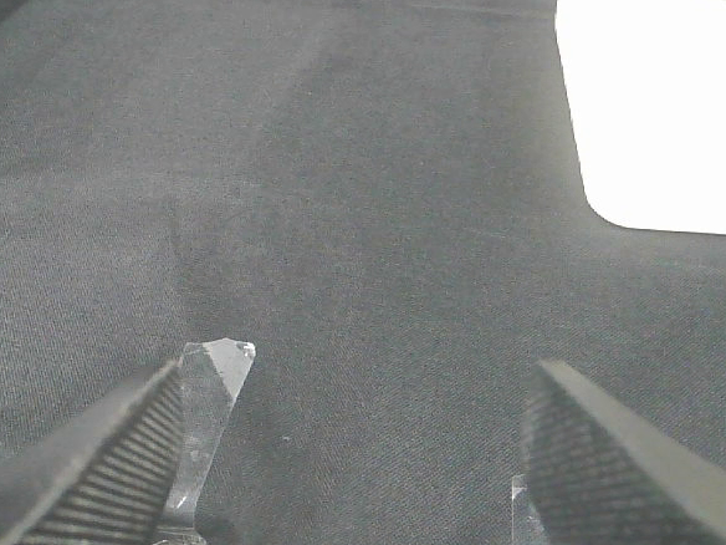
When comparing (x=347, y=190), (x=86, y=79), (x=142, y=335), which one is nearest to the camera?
(x=142, y=335)

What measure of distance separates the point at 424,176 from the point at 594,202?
0.412 ft

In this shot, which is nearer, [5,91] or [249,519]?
[249,519]

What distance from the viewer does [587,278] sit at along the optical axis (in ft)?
1.369

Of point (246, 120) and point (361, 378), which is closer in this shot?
point (361, 378)

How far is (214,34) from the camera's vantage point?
599mm

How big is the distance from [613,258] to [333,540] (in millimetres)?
258

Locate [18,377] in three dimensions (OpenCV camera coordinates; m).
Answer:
(-0.206, 0.062, 0.374)

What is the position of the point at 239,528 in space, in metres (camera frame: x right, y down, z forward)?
(-0.063, 0.130, 0.325)

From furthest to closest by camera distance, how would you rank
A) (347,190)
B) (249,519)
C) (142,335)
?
1. (347,190)
2. (142,335)
3. (249,519)

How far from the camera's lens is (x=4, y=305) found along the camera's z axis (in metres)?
0.409

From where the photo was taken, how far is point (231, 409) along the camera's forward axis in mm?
354

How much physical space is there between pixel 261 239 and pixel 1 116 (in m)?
0.276

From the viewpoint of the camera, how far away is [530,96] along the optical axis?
53.4 cm

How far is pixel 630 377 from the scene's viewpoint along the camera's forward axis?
1.228ft

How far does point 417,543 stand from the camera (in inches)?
12.60

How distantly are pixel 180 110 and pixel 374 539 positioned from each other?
381 mm

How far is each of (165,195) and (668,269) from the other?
0.359 meters

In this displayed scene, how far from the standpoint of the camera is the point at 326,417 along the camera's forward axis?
359 millimetres

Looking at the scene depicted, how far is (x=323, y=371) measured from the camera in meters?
0.377

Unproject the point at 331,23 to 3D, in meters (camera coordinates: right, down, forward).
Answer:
(-0.031, -0.247, 0.607)

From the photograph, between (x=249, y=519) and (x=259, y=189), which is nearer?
(x=249, y=519)

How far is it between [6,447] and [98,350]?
0.070m
